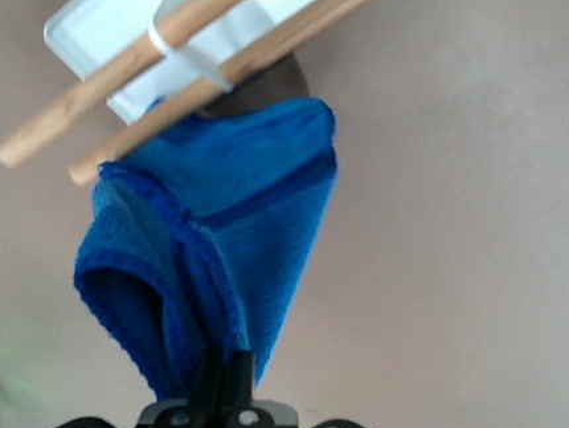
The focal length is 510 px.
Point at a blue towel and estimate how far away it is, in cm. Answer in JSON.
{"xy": [196, 247], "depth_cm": 16.1}
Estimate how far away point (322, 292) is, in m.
0.53
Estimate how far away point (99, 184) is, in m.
0.18
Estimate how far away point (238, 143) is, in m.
0.29
